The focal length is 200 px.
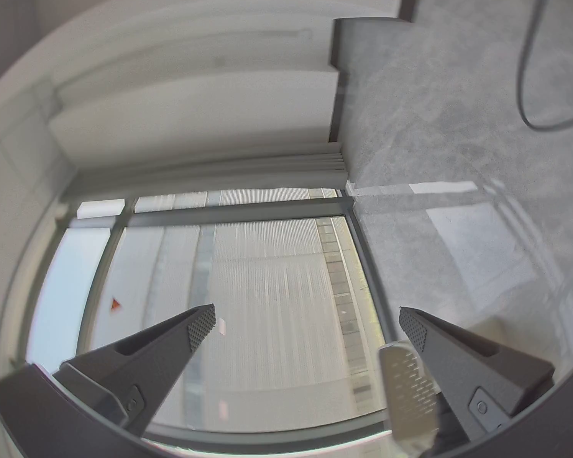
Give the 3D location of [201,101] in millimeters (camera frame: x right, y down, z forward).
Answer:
(-582, -832, 1113)

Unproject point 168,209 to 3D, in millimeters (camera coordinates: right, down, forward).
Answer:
(-941, -141, 1455)

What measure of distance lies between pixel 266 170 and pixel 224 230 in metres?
0.548

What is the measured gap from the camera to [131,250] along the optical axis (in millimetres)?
1303

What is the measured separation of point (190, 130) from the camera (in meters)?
1.256

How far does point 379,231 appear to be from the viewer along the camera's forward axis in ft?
3.710

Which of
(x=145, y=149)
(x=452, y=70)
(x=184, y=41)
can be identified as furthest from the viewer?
(x=145, y=149)

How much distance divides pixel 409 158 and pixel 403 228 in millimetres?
344

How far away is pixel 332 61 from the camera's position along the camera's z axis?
48.12 inches

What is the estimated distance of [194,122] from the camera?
1214 mm

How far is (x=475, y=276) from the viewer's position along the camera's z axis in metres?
0.493

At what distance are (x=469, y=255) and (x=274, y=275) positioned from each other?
1057mm

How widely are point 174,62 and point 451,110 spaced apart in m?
1.616

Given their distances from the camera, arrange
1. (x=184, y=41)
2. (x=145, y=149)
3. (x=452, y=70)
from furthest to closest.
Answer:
(x=145, y=149) > (x=184, y=41) > (x=452, y=70)

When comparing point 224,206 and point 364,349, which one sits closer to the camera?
point 364,349

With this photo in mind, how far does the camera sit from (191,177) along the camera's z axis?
53.72 inches

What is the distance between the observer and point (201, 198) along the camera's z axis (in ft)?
4.917

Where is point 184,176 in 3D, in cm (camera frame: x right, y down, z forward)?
(-76.3, -37.6, 136.0)

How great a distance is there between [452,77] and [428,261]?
739mm

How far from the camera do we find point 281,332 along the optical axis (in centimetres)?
108.5

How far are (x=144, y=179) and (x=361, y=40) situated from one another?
6.100 ft

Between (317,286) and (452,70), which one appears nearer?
(452,70)
